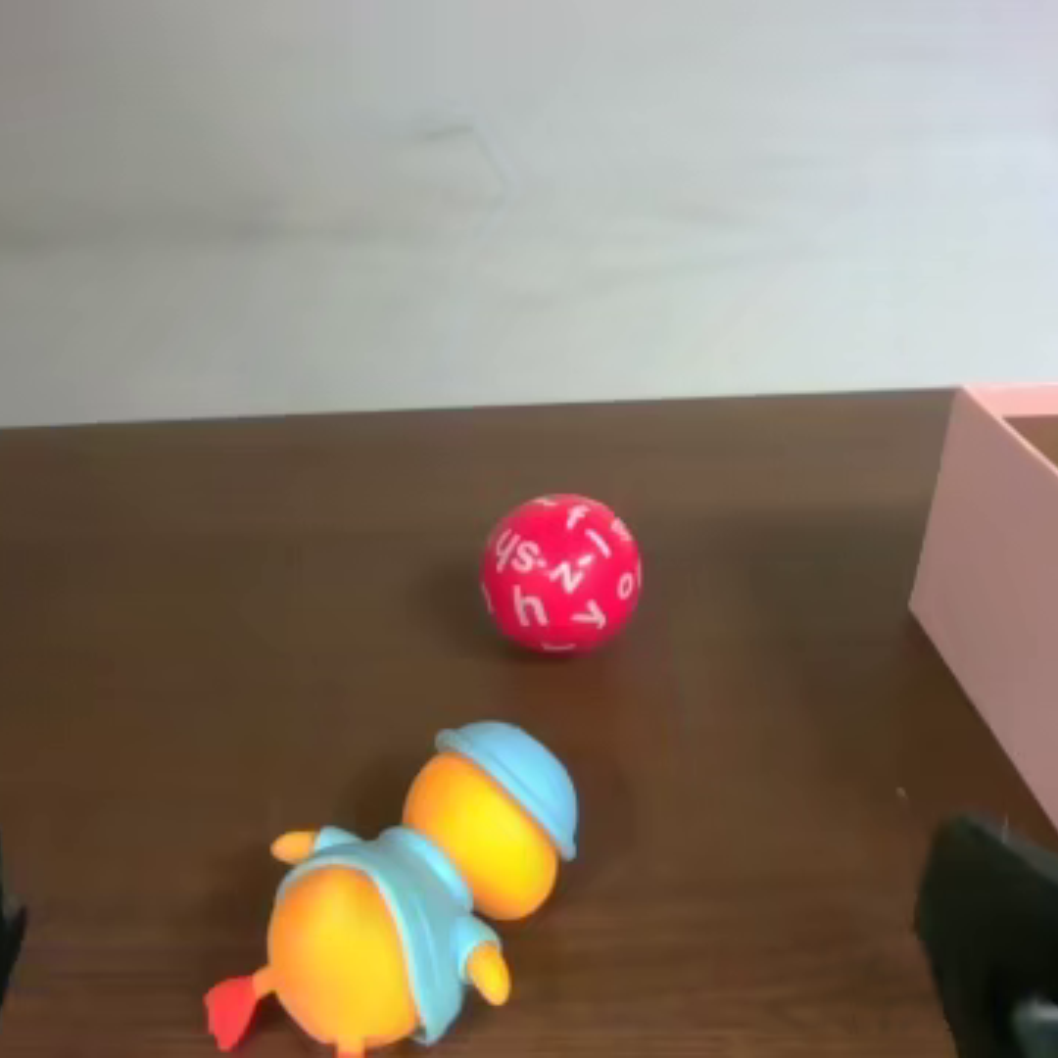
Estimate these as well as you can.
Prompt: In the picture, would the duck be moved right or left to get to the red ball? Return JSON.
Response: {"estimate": "right"}

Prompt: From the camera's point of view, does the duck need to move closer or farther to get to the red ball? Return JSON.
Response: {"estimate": "farther"}

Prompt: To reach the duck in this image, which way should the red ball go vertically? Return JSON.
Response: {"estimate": "down"}

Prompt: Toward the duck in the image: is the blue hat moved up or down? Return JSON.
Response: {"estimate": "down"}

